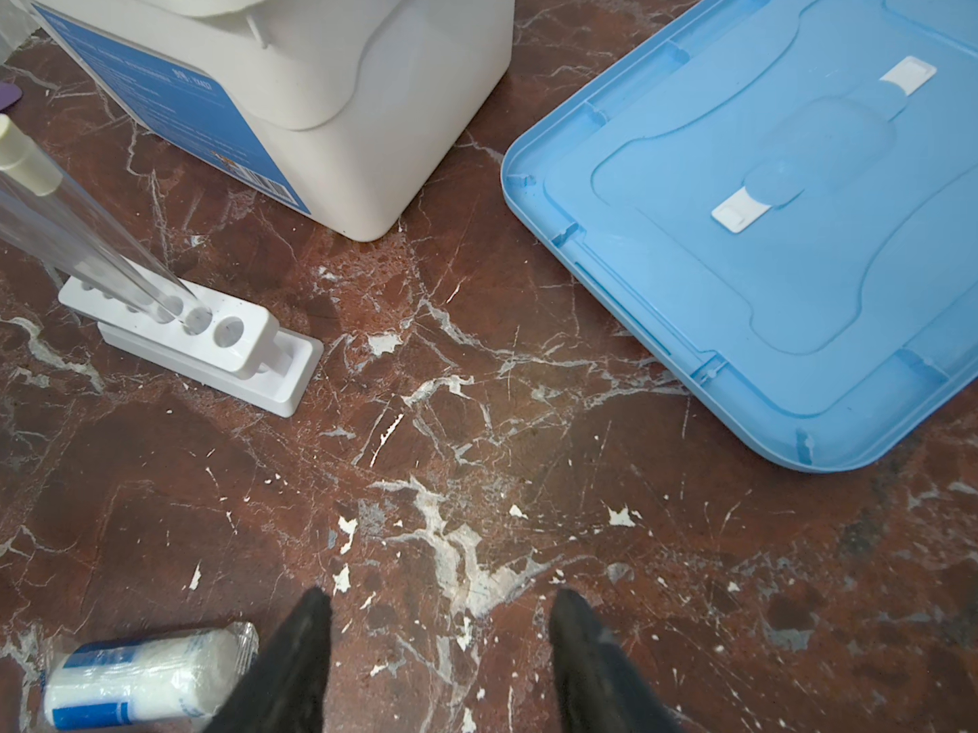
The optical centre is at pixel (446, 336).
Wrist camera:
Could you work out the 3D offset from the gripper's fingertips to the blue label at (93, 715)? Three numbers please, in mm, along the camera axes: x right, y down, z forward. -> (-151, 103, 110)
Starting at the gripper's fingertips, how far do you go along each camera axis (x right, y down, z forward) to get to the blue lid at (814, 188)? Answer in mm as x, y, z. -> (220, -136, 168)
